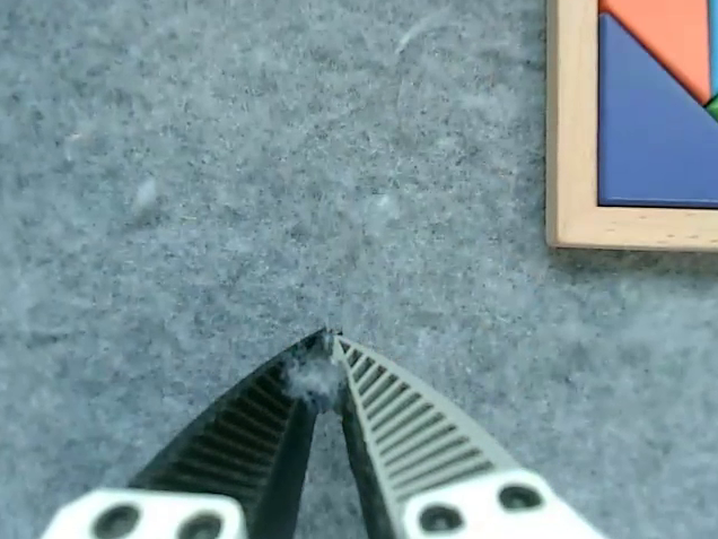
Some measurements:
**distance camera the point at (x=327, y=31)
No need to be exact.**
approx. 14 cm

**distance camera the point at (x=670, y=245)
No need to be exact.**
approx. 13 cm

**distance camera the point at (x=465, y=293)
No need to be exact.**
approx. 13 cm

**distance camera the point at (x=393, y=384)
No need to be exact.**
approx. 11 cm

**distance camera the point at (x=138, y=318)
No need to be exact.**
approx. 13 cm

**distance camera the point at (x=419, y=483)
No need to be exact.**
approx. 8 cm

